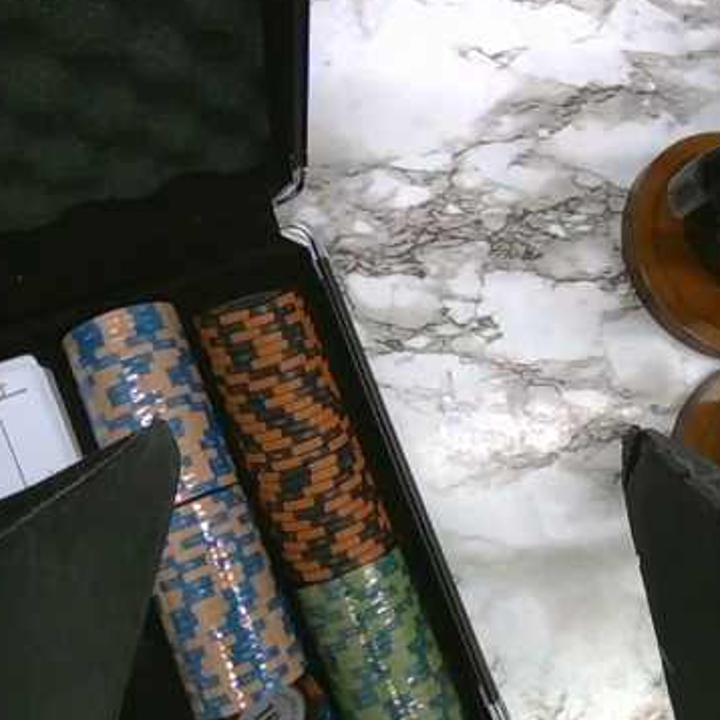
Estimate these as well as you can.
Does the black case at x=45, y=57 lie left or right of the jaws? left
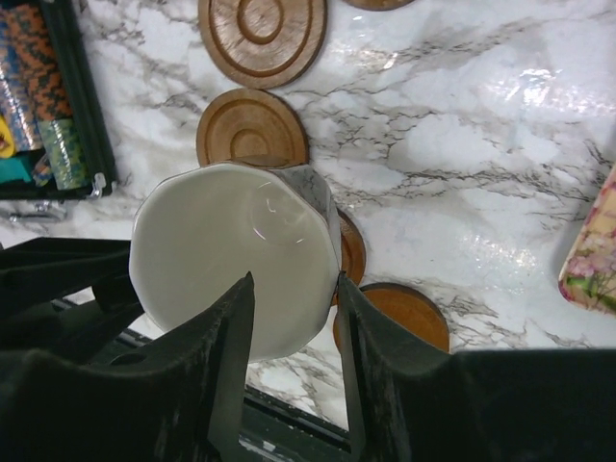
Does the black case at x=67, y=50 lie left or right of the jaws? left
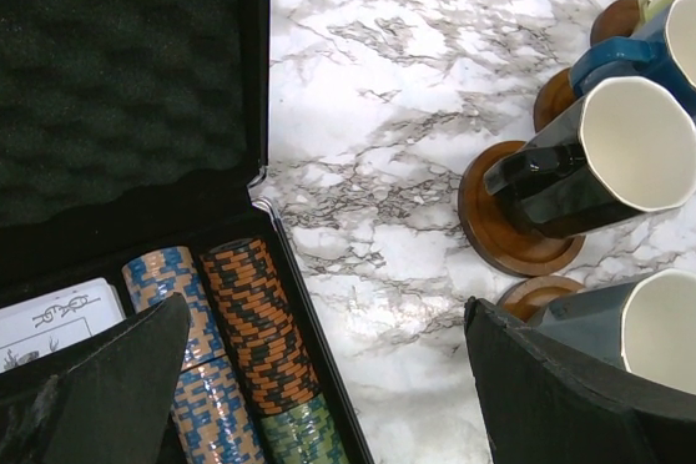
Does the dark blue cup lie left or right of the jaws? right
